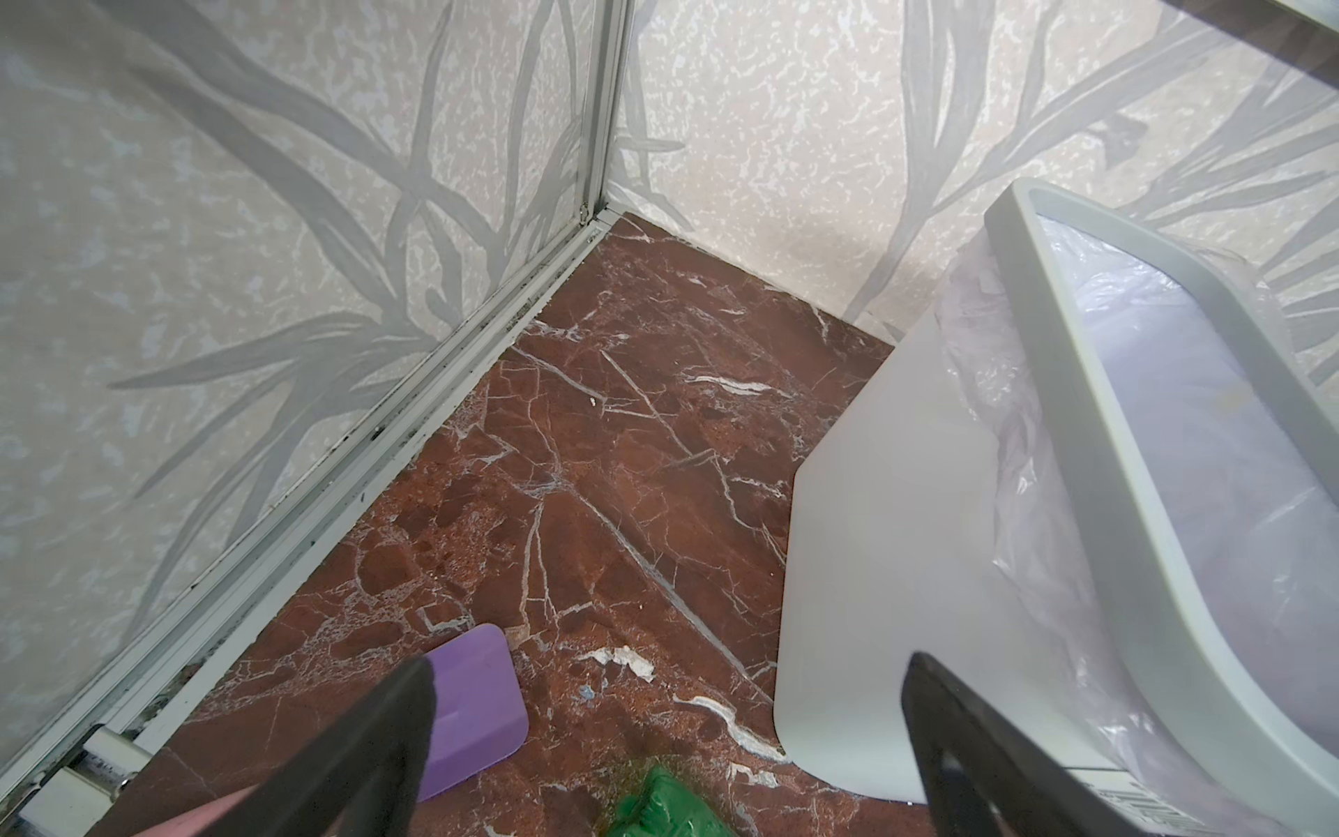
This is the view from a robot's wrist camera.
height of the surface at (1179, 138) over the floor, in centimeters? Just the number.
27.9
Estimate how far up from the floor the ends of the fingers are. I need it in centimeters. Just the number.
26.1
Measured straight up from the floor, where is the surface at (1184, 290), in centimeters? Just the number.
26.4
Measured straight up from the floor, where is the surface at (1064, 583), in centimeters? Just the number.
25.1
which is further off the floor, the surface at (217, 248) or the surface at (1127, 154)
surface at (1127, 154)
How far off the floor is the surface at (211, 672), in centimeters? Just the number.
0.0
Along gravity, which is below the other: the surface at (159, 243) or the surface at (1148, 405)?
surface at (159, 243)
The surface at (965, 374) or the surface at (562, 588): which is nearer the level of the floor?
surface at (562, 588)
